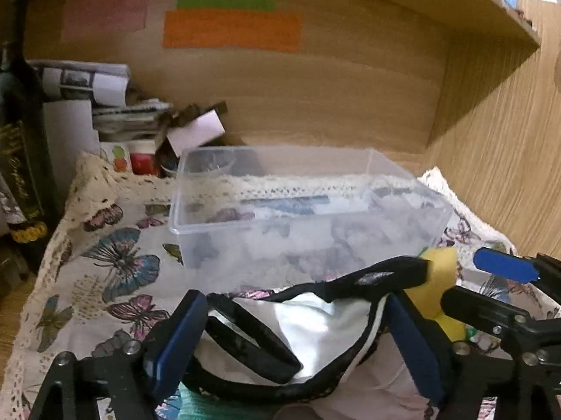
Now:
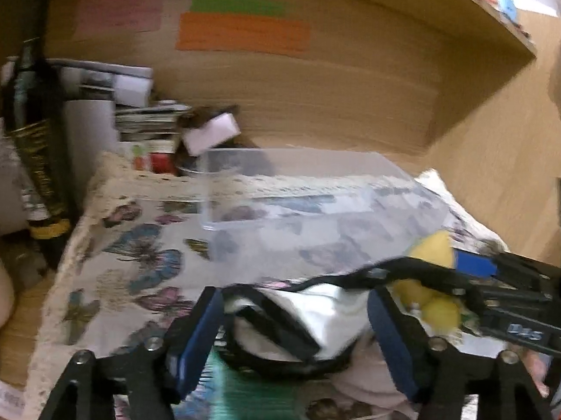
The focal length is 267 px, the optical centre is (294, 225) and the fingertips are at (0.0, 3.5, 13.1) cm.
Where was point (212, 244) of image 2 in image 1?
[187, 250]
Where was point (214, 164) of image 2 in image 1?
[200, 164]
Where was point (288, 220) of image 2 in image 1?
[275, 222]
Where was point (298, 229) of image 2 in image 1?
[286, 232]
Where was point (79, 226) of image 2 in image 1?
[58, 230]
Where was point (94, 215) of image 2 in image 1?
[74, 219]
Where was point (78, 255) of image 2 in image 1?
[55, 260]
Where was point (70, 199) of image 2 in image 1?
[47, 202]
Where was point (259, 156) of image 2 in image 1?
[249, 154]
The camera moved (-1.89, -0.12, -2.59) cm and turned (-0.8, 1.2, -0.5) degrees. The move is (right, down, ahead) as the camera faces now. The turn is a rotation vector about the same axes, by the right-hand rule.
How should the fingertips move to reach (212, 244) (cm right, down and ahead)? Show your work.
Match in image 1: (187, 250)
Lens distortion: too large to triangulate
Depth by eye ≈ 20.1 cm
Right of the camera ≈ -6.4 cm
Down from the camera ≈ 1.5 cm
From the fingertips = (right, down, depth) − fingertips = (-6.4, 1.5, 20.1) − (0.0, 3.5, 13.1) = (-6.4, -2.0, 7.0) cm
Would closing now pinch that exact spot? no
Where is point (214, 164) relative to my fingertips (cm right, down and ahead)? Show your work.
Match in image 1: (200, 164)
Lens distortion: too large to triangulate
Depth by eye ≈ 32.7 cm
Right of the camera ≈ -10.3 cm
Down from the camera ≈ -7.8 cm
From the fingertips = (right, down, depth) − fingertips = (-10.3, -7.8, 32.7) − (0.0, 3.5, 13.1) = (-10.3, -11.3, 19.6) cm
Would closing now pinch that exact spot? no
